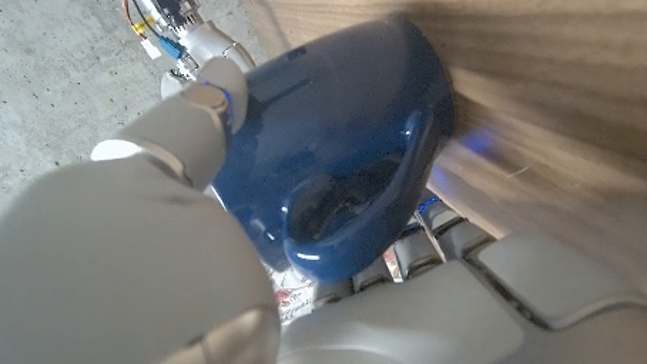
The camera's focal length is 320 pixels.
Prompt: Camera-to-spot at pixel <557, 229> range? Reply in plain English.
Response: Looking through the camera, the spot at pixel <557, 229> is about 11.6 cm away.

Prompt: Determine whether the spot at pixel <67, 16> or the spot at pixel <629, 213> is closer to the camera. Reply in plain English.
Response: In the depth comparison of the spot at pixel <67, 16> and the spot at pixel <629, 213>, the closer one is the spot at pixel <629, 213>.

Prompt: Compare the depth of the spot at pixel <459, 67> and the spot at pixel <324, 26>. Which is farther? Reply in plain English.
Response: Depth comparison of the spot at pixel <459, 67> and the spot at pixel <324, 26>: the farther is the spot at pixel <324, 26>.

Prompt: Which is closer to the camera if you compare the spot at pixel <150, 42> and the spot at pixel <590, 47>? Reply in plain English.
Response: For the spot at pixel <150, 42> versus the spot at pixel <590, 47>, closer to the camera is the spot at pixel <590, 47>.

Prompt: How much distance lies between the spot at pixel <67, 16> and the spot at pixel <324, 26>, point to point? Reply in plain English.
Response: Measured in 3D, the distance from the spot at pixel <67, 16> to the spot at pixel <324, 26> is 78.7 cm.

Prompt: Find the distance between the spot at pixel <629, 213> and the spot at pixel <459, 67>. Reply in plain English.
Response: Taking depth into account, the spot at pixel <629, 213> and the spot at pixel <459, 67> are 7.7 cm apart.

